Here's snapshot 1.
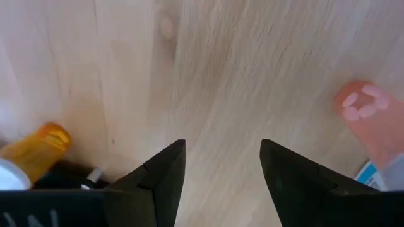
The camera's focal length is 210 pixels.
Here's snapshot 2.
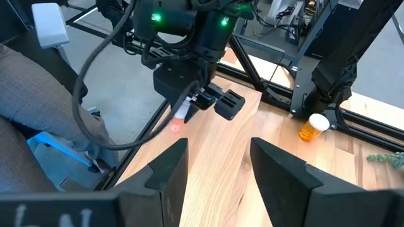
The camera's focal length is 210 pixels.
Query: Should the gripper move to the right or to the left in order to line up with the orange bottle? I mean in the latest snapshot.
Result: right
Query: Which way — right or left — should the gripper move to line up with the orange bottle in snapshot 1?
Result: left
